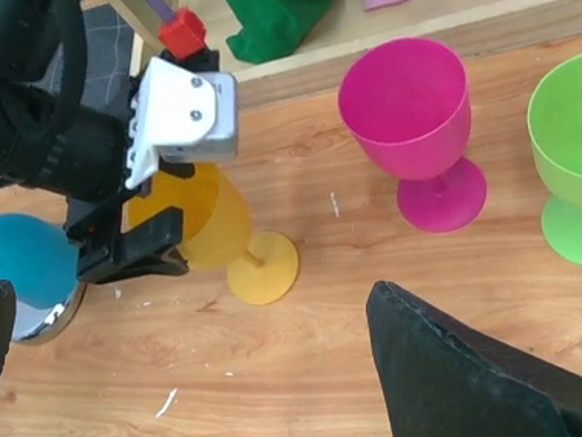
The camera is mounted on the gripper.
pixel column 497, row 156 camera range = 54 cm
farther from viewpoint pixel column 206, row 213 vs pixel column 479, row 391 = pixel column 206, row 213
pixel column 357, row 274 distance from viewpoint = 55 cm
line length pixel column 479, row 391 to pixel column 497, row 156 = 48 cm
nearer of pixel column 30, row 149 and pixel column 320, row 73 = pixel column 30, row 149
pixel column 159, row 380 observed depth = 58 cm
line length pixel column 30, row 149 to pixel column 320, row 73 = 35 cm
